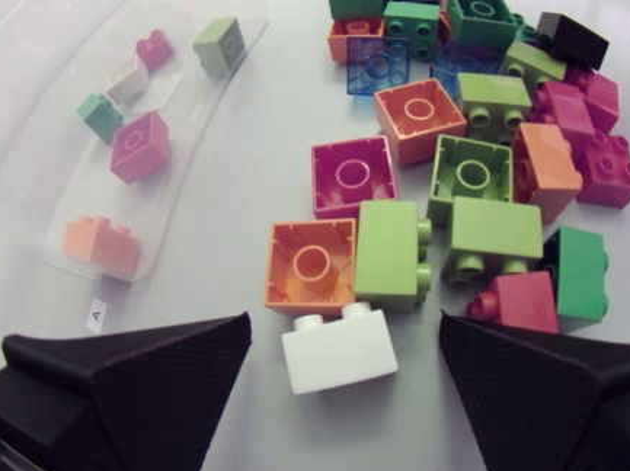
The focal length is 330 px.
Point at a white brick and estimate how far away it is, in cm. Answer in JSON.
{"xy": [339, 351], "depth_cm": 9.2}
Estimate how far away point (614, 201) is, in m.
0.119
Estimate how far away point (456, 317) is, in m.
0.101
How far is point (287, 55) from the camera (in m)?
0.198
